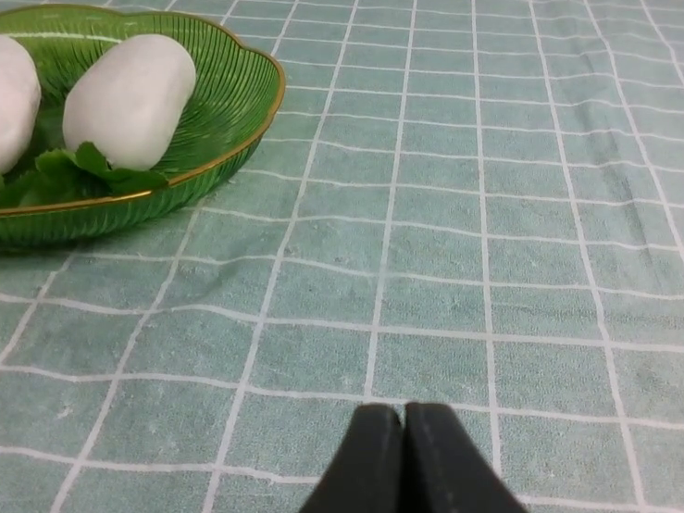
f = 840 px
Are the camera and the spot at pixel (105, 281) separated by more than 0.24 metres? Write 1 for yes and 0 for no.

1

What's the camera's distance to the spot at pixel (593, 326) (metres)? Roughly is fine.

About 0.36 metres.

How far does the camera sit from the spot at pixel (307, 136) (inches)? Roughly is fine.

Roughly 19 inches from the viewpoint.

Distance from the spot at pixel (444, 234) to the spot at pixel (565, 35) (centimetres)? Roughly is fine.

Roughly 30 centimetres.

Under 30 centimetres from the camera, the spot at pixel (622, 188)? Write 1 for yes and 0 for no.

0

